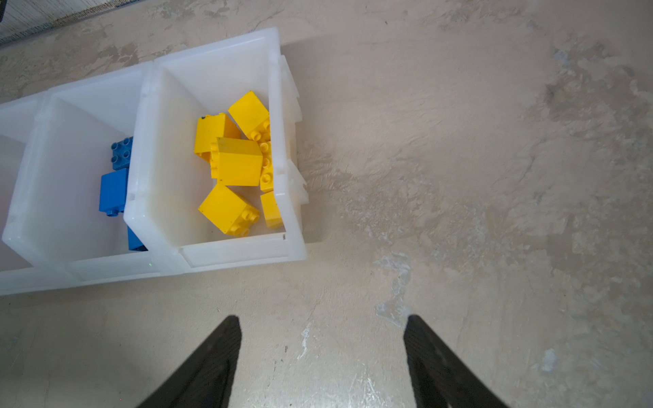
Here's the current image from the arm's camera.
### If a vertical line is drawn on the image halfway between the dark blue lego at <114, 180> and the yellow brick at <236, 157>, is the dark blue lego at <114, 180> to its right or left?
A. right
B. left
B

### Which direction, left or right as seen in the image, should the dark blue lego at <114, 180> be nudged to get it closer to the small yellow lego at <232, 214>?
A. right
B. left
A

